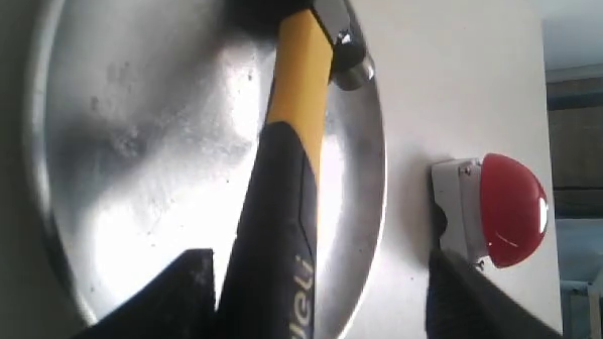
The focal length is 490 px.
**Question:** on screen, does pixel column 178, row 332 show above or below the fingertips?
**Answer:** Below

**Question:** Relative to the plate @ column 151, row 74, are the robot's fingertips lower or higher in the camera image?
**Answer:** Lower

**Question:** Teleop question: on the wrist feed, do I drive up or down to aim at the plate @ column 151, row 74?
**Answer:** Up

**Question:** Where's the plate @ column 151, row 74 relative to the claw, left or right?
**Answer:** Left

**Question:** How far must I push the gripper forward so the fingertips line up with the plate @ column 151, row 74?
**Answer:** 2.6 inches

